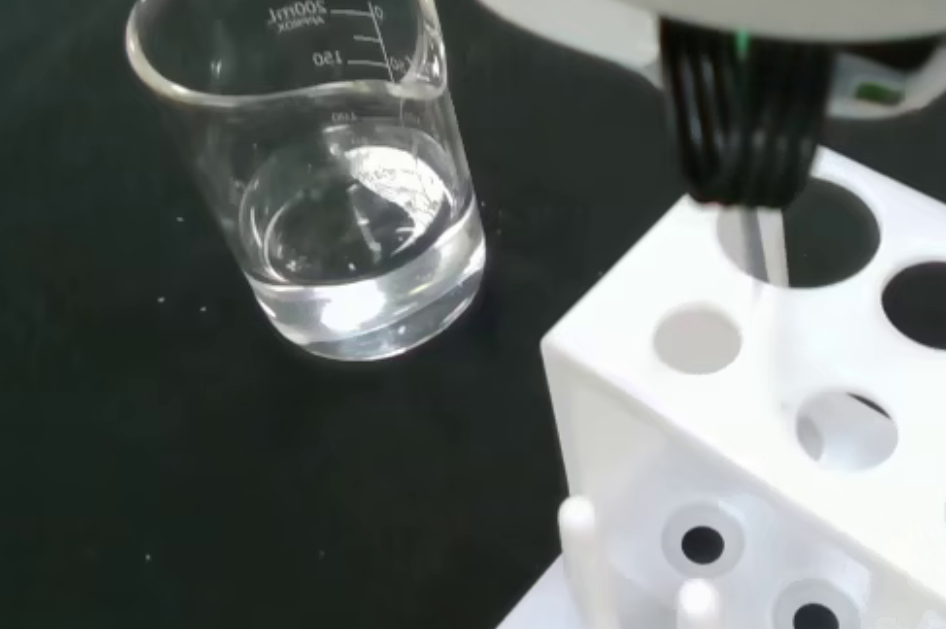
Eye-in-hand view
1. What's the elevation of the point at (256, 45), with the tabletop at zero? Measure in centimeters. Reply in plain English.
The point at (256, 45) is 6.9 cm above the tabletop.
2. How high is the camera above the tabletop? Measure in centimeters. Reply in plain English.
The camera is 26.4 cm above the tabletop.
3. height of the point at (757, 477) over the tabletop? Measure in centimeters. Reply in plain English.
Measured up from the tabletop, the point at (757, 477) is at 9.2 cm.
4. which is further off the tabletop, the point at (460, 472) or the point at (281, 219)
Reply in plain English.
Of the point at (460, 472) and the point at (281, 219), the point at (281, 219) is higher.
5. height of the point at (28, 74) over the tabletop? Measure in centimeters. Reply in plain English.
Relative to the tabletop, the height of the point at (28, 74) is 0.0 cm.
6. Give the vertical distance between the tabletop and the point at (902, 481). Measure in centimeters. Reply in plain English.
Measured up from the tabletop, the point at (902, 481) is at 9.2 cm.
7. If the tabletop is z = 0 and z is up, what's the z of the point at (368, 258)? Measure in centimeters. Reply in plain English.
Measured up from the tabletop, the point at (368, 258) is at 3.7 cm.
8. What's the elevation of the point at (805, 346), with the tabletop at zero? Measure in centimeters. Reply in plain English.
Relative to the tabletop, the height of the point at (805, 346) is 9.2 cm.
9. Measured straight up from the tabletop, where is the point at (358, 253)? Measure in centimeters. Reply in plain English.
Measured up from the tabletop, the point at (358, 253) is at 3.8 cm.
